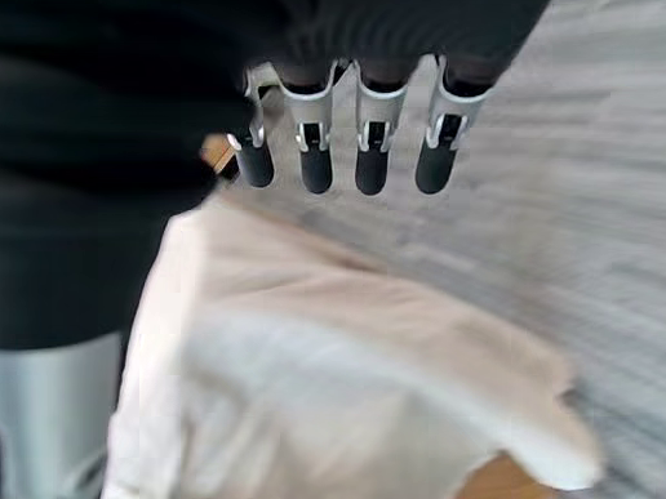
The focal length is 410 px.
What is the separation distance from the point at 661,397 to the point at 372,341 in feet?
1.485

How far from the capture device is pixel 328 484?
27.1 cm

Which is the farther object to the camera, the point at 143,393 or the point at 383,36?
the point at 143,393

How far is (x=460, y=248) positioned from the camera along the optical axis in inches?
31.02

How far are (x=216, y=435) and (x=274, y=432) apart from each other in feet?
0.126

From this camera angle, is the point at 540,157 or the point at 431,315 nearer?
the point at 431,315

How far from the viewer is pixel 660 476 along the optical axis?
0.463 m

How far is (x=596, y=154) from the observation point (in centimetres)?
70.8

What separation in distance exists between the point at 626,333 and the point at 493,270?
0.215 meters

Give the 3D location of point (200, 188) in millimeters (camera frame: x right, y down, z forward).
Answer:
(-21, -10, 65)

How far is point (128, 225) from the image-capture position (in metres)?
0.060

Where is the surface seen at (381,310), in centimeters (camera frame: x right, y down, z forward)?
(3.5, 4.4, 29.1)

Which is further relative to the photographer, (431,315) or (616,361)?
(616,361)

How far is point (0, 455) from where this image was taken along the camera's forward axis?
0.065 meters

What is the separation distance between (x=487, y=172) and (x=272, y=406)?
0.728 m

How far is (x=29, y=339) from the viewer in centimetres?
6.1

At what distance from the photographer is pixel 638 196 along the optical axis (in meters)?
0.632
